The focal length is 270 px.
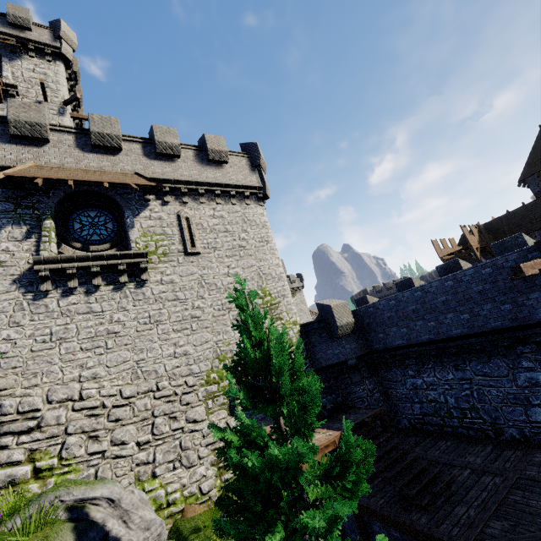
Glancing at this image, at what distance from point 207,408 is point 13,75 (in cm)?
2604

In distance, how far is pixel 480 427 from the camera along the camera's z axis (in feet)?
38.9

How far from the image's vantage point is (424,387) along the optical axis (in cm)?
1383

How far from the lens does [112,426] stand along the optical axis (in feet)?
32.2

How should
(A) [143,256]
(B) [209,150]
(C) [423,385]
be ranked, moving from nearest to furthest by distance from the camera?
(A) [143,256] → (C) [423,385] → (B) [209,150]

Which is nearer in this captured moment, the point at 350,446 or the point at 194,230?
the point at 350,446

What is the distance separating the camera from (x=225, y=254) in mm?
15344

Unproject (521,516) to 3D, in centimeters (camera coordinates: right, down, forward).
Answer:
(690, 676, 743)

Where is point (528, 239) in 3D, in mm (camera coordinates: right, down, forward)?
(12456, -1488, 13047)

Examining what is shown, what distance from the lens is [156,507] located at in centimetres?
920

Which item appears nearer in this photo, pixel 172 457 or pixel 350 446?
pixel 350 446

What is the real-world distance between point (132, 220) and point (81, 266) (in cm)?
326

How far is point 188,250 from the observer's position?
14203 mm

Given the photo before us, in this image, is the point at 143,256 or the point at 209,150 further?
the point at 209,150

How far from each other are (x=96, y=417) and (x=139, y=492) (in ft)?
12.9

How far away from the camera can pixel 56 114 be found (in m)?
19.4

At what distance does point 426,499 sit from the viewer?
28.8 feet

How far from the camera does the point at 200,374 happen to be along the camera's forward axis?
12.4m

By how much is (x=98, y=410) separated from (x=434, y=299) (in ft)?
47.8

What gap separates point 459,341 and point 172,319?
12.9 meters

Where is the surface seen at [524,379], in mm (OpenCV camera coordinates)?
(9809, 4194, 10445)

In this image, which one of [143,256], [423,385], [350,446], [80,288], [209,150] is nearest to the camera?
[350,446]

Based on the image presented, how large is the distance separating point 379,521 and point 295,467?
25.2 ft
